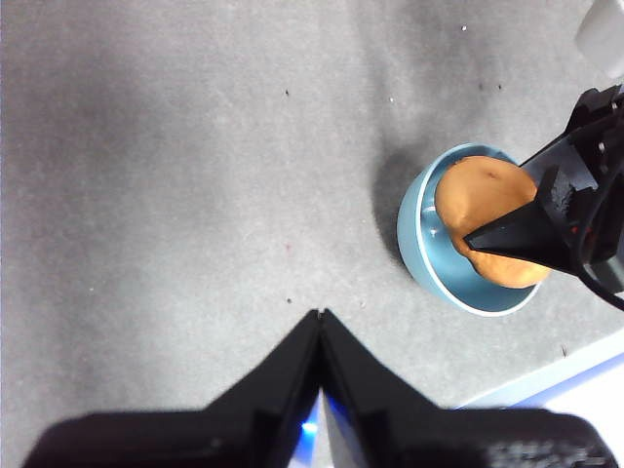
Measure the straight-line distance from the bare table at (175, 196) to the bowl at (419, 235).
About 0.156 metres.
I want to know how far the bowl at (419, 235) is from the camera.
About 0.285 metres.
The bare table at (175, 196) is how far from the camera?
About 0.276 metres.
